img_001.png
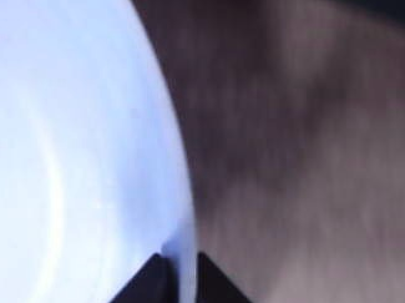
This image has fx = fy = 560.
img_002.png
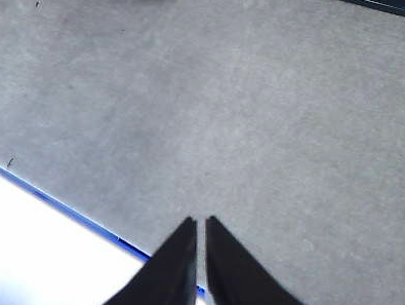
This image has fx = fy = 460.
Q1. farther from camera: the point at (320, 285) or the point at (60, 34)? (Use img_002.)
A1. The point at (60, 34)

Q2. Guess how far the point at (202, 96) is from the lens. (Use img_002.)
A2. 366 millimeters

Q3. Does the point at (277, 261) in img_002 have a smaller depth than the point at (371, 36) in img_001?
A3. No

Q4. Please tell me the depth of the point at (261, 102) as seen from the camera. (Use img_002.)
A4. 349 millimeters

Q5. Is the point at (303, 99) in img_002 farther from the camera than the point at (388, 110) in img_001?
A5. Yes

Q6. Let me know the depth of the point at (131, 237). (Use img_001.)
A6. 137 millimeters

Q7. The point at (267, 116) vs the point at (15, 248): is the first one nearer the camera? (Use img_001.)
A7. Yes

